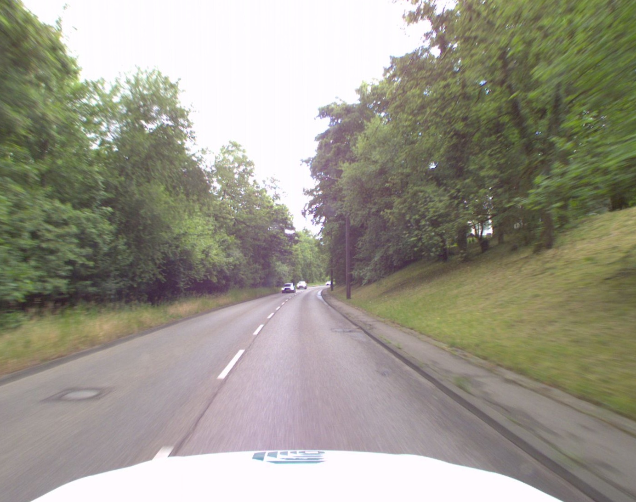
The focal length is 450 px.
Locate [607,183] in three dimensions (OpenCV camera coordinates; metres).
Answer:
(5.31, -1.20, 8.85)

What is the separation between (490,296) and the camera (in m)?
13.5

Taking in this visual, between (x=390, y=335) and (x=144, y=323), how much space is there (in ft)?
26.1

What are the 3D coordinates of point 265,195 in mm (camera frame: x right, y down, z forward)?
(-7851, -7671, 64065)

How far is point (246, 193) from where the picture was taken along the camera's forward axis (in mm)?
47547

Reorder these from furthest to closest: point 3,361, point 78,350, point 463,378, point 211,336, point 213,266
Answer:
1. point 213,266
2. point 211,336
3. point 78,350
4. point 3,361
5. point 463,378

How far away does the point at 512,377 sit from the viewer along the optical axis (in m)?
6.56

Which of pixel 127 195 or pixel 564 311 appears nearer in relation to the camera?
pixel 564 311

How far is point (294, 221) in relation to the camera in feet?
222

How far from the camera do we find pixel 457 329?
10.7 metres

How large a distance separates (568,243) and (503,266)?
2230 mm

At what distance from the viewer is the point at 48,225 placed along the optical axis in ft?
38.3

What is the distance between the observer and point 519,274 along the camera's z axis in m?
14.9

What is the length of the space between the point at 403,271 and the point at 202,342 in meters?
25.5

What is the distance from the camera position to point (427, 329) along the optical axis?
466 inches

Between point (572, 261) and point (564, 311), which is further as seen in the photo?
point (572, 261)

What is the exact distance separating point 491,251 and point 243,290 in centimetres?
2303

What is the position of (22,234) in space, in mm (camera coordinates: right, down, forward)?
(-7013, -375, 10024)

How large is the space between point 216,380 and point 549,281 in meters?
9.52

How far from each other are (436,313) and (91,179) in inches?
462

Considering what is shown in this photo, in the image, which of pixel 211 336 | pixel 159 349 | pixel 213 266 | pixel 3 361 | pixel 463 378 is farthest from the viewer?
pixel 213 266

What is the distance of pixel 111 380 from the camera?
6733 millimetres
